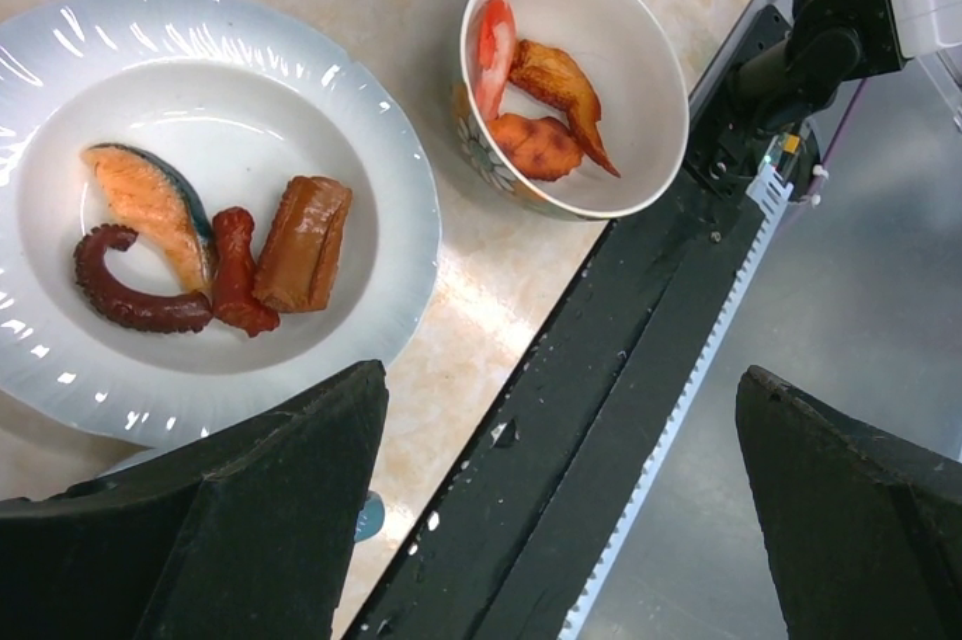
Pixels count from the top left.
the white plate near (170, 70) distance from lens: 278 millimeters
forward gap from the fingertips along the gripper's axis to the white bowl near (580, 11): 307 millimeters
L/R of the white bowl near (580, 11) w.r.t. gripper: right
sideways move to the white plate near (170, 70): left: 178 millimeters
